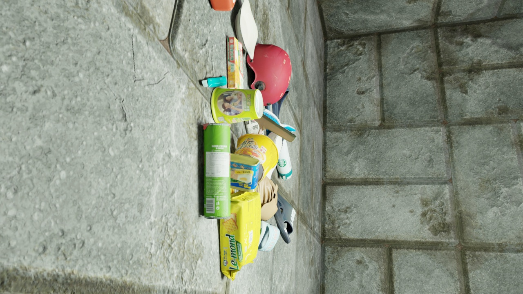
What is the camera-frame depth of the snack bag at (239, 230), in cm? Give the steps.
Edges: (235, 193), (233, 280)
Real span across the view ≈ 25.2 cm
Apparent span = √((235 - 233)² + (280 - 193)²) = 87 px
Focal length ≈ 370 px
Distance = focal length · real span / apparent span = 370 · 25.2 / 87 = 107.2 cm
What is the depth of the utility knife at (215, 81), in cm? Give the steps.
Edges: (201, 83), (227, 80)
Real span across the view ≈ 7.0 cm
Apparent span = √((227 - 201)² + (83 - 80)²) = 26 px
Distance = focal length · real span / apparent span = 370 · 7.0 / 26 = 99.6 cm
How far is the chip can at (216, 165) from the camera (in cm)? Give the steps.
Edges: (216, 123), (216, 218)
Real span across the view ≈ 24.0 cm
Apparent span = 218 - 123 = 95 px
Distance = focal length · real span / apparent span = 370 · 24.0 / 95 = 93.5 cm
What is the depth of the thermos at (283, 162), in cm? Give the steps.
Edges: (282, 140), (289, 178)
Real span across the view ≈ 17.0 cm
Apparent span = √((289 - 282)² + (178 - 140)²) = 39 px
Distance = focal length · real span / apparent span = 370 · 17.0 / 39 = 161.3 cm
